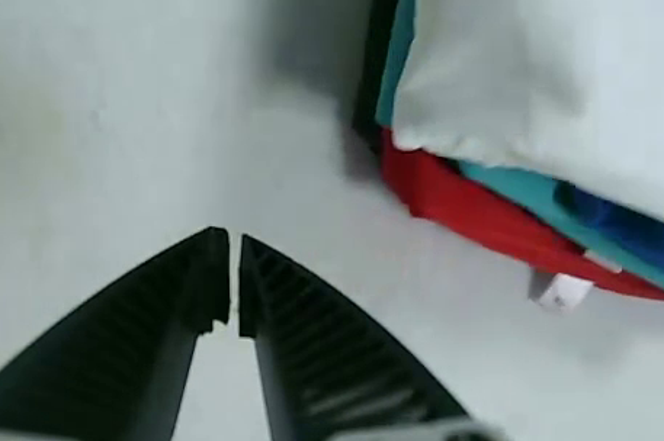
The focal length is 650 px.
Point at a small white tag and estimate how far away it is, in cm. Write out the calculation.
Position in the image: (567, 290)
Edge pixels: (551, 310), (576, 277)
Span in pixels = sqrt((576 - 551)**2 + (310 - 277)**2) = 41 px
Actual span ~ 1.6 cm
Distance = focal length * actual span / span in pixels = 650 * 1.6 / 41 = 25.4 cm
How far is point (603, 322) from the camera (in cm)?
26.1
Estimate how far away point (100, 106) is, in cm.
24.0
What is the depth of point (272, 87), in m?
0.255
